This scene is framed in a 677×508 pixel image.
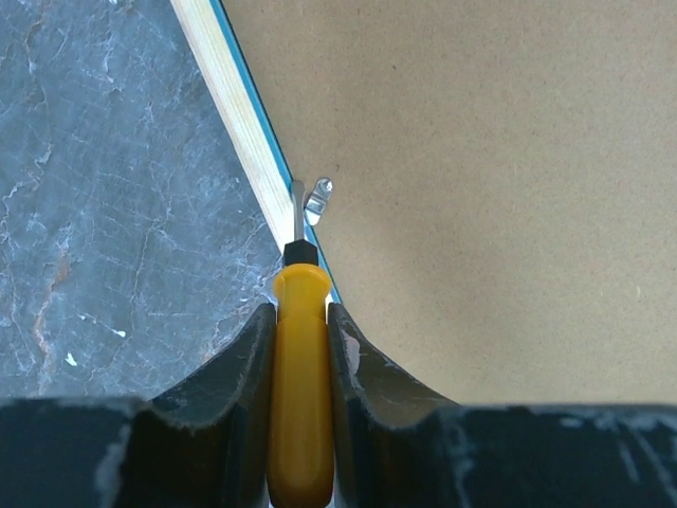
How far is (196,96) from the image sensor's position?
20.1cm

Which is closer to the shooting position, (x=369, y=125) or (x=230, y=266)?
(x=369, y=125)

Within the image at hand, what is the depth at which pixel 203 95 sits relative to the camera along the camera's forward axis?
20.0 cm

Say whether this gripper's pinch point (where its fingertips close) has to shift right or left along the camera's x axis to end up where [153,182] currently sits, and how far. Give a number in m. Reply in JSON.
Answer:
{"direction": "left", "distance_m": 0.080}

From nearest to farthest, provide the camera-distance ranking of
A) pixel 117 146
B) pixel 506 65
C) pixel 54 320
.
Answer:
pixel 506 65 < pixel 117 146 < pixel 54 320

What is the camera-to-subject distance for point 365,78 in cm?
18.2

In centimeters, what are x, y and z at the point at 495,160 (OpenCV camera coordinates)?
(6.3, -3.8, 18.9)

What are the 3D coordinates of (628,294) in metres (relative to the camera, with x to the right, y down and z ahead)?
(0.127, 0.018, 0.208)

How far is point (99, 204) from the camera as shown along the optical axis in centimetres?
23.0

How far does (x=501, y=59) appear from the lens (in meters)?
0.174

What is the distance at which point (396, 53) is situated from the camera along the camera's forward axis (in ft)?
0.579

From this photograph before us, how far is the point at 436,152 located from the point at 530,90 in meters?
0.040

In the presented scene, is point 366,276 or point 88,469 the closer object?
point 88,469

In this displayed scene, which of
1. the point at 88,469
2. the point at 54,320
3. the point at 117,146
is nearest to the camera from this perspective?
the point at 88,469

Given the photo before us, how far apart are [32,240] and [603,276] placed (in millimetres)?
291

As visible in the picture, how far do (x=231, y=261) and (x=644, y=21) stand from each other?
0.642ft

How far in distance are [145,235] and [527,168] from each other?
185 mm

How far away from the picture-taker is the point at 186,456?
4.4 centimetres

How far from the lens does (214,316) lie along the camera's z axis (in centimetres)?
25.3

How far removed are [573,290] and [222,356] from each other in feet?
0.561

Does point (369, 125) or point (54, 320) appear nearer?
point (369, 125)

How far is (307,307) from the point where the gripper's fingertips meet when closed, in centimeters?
2.3

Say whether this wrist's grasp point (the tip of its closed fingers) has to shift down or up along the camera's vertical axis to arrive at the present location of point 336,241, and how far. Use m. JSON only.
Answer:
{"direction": "up", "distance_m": 0.025}

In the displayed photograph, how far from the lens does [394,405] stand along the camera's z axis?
0.236 feet

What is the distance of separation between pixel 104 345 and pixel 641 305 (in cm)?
28.7

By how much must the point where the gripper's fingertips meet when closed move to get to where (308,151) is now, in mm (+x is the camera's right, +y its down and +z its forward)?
(-1, -63, 48)

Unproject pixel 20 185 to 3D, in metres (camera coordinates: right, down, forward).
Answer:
(-0.169, -0.036, 0.231)
